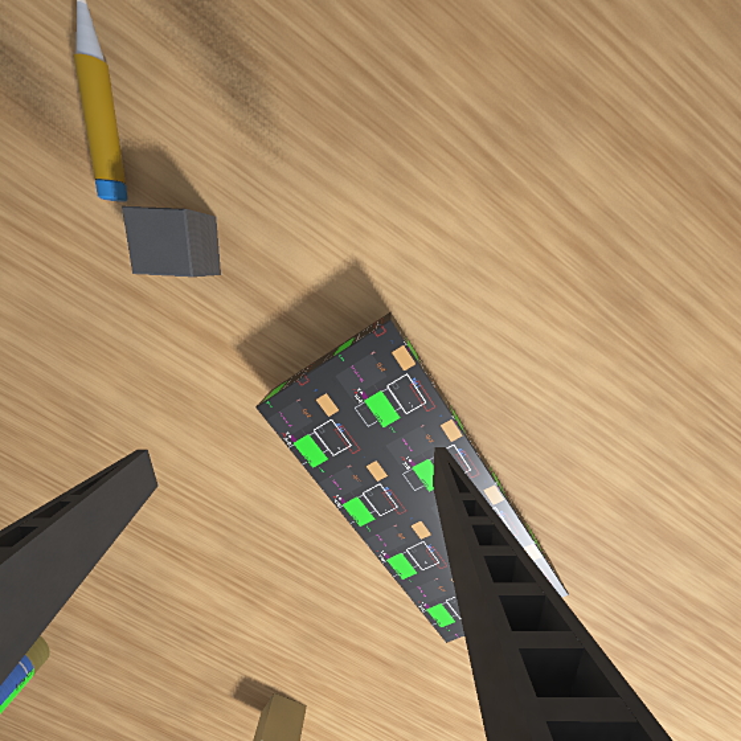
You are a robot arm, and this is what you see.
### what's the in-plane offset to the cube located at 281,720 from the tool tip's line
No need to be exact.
left by 6 centimeters, then down by 33 centimeters

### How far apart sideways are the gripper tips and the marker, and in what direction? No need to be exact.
left by 11 centimeters

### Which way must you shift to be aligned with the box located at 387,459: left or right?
right

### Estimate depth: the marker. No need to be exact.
17 centimeters

